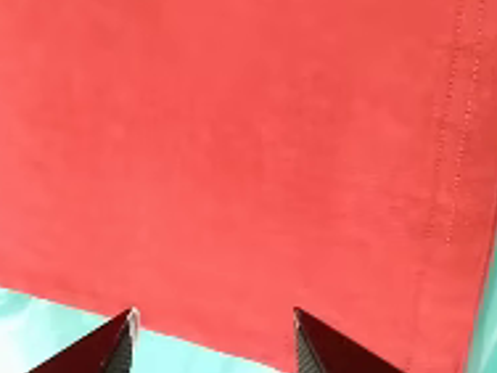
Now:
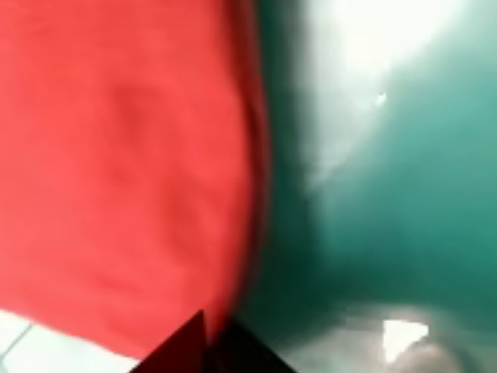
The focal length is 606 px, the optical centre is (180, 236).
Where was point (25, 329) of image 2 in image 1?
[184, 346]
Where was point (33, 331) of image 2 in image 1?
[192, 349]
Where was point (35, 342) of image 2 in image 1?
[190, 358]
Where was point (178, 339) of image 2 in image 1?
on the gripper
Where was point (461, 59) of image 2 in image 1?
out of view
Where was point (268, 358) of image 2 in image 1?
on the gripper
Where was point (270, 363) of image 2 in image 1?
on the gripper
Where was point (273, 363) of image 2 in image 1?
on the gripper
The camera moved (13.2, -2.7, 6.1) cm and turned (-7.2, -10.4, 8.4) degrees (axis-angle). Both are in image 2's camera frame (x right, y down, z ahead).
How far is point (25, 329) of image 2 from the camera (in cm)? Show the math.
In image 1: (184, 346)
Lens distortion: small
Without the rotation = (184, 346) rotated by (7.2, 10.4, -8.4) degrees = (305, 260)
Parallax in x = 305 − 25 = 280 px
Pixels from centre = 305 − 180 = 125 px
Depth = (focal length × move right − pixels from centre × move ahead) ÷ parallax = (606 × 13.2 − 125 × 6.1) ÷ 280 = (7999.2 − 762.5) ÷ 280 = 7236.7 ÷ 280 = 25.8 cm
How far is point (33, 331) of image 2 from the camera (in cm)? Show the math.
In image 1: (192, 349)
Lens distortion: small
Without the rotation = (192, 349) rotated by (7.2, 10.4, -8.4) degrees = (313, 262)
Parallax in x = 313 − 33 = 280 px
Pixels from centre = 313 − 180 = 133 px
Depth = (focal length × move right − pixels from centre × move ahead) ÷ parallax = (606 × 13.2 − 133 × 6.1) ÷ 280 = (7999.2 − 811.3) ÷ 280 = 7187.9 ÷ 280 = 25.7 cm
